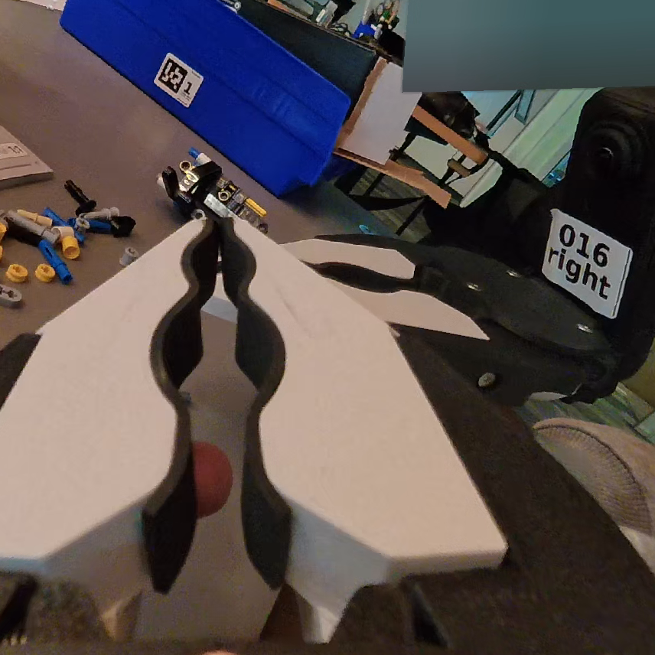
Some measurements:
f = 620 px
Prompt: Please tell me whether point (128, 343) or the small black assembly at (210, 186) is farther from the camera.
Options: point (128, 343) | the small black assembly at (210, 186)
Response: the small black assembly at (210, 186)

Prompt: What's nearer the camera in this picture, point (7, 62) or point (126, 31)?
Options: point (126, 31) | point (7, 62)
Response: point (7, 62)

Prompt: Estimate the camera's range to point (606, 593).
Options: 0.07 m | 0.13 m
Response: 0.07 m

